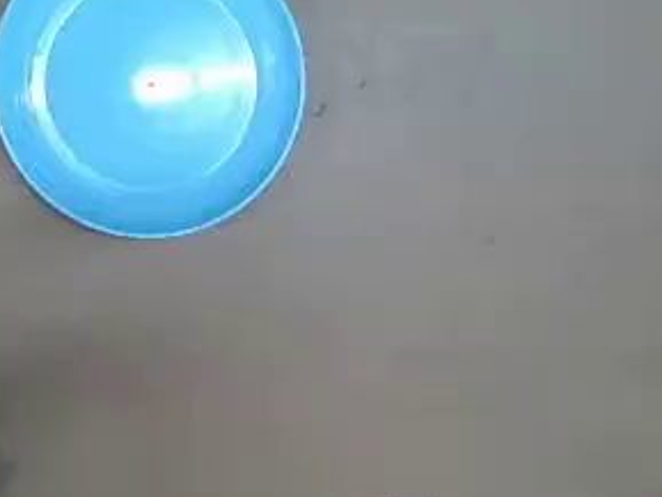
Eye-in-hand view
Operator: What's the depth to point 33,308? No need to be exact.
Robot: 0.58 m
Operator: What's the depth to point 230,117? No need to be exact.
Robot: 0.58 m
Operator: What's the depth to point 466,163? No need to be exact.
Robot: 0.62 m
